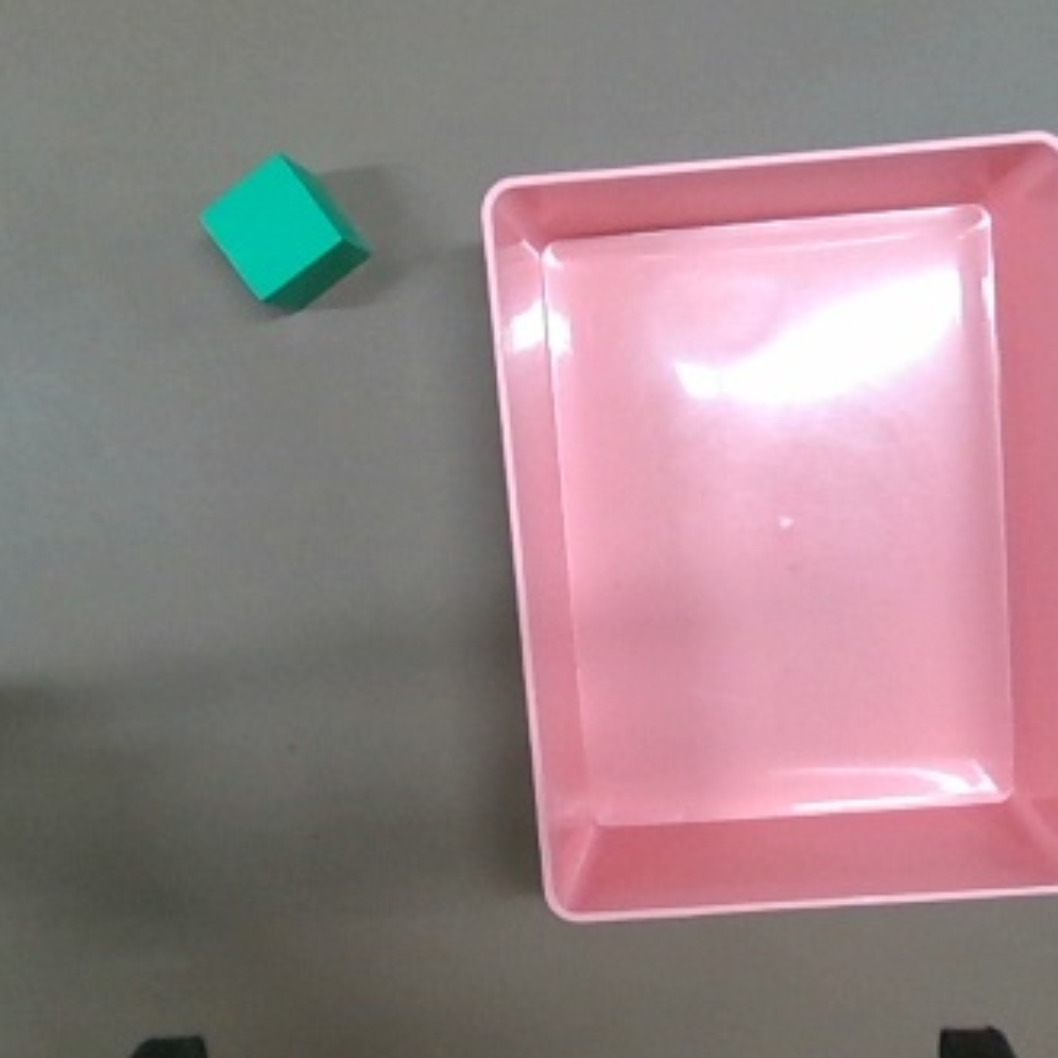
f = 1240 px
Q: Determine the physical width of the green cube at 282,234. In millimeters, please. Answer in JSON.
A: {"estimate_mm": 58}
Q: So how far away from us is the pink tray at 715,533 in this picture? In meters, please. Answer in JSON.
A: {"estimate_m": 0.621}
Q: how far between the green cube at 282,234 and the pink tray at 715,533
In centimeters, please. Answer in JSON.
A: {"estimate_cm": 24.9}
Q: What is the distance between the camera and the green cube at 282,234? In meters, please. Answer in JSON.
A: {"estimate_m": 0.564}
